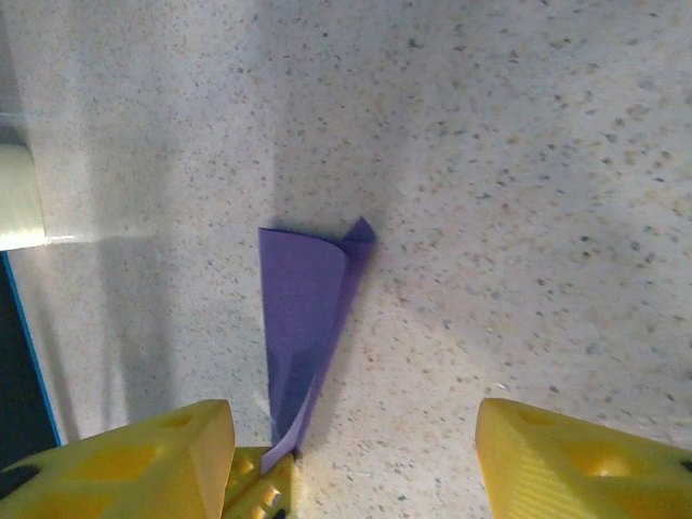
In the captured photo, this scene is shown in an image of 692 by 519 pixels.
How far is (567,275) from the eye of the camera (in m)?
0.15

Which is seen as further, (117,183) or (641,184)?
(117,183)

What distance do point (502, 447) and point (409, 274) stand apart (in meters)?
0.11

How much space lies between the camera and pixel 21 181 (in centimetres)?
48.2

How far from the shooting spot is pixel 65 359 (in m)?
0.54

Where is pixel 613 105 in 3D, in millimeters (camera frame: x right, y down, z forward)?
(83, -49, 130)

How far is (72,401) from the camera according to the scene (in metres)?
0.55

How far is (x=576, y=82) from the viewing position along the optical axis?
0.445 feet

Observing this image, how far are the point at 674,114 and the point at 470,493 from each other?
16.4cm

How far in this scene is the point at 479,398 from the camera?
176 millimetres

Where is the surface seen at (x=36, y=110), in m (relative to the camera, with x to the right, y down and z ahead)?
(-0.342, -0.168, 0.460)

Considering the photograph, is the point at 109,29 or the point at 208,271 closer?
the point at 208,271

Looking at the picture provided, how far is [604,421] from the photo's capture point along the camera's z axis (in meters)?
0.15

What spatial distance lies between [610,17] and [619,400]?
0.12 metres

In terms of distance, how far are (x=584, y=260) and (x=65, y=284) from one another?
0.54 m

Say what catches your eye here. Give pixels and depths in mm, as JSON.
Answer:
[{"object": "folded purple paper", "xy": [308, 314], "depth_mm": 232}]

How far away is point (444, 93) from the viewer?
16.4 centimetres

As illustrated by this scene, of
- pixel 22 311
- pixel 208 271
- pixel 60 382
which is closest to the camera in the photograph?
pixel 208 271
